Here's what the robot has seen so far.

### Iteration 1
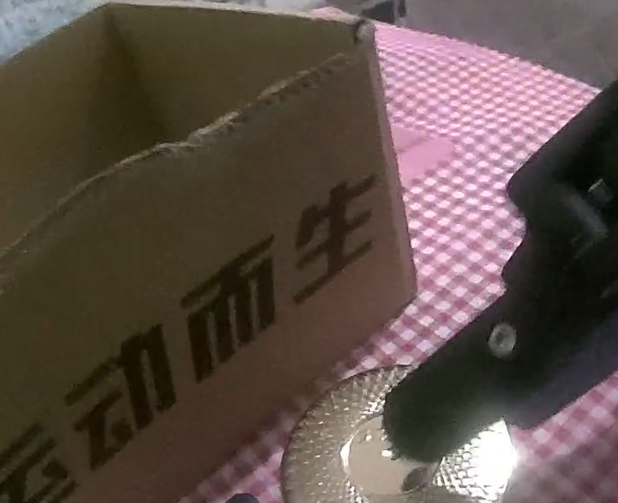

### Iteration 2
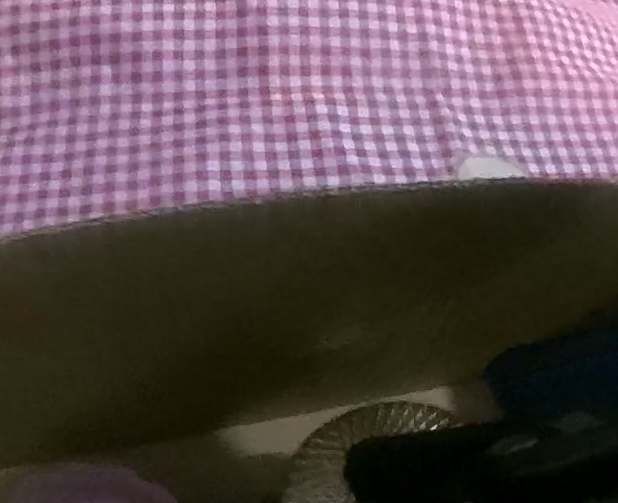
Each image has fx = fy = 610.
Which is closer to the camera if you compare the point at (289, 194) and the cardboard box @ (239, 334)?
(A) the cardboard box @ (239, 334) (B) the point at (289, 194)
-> B
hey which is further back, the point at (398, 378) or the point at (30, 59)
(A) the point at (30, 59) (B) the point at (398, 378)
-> A
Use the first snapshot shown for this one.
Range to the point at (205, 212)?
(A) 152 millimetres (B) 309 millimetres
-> A
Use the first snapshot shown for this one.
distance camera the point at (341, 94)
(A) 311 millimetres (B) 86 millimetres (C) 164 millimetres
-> C
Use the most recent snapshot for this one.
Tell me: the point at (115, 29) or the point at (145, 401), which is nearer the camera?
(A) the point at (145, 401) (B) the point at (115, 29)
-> A
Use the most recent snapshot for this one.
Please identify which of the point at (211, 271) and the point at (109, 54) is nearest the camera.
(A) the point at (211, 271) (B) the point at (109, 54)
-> A
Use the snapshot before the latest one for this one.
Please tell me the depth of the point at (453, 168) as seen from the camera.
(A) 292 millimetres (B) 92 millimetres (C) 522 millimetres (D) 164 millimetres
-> A
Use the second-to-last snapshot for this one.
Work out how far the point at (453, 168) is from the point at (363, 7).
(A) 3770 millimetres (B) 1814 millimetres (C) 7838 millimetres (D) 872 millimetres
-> B
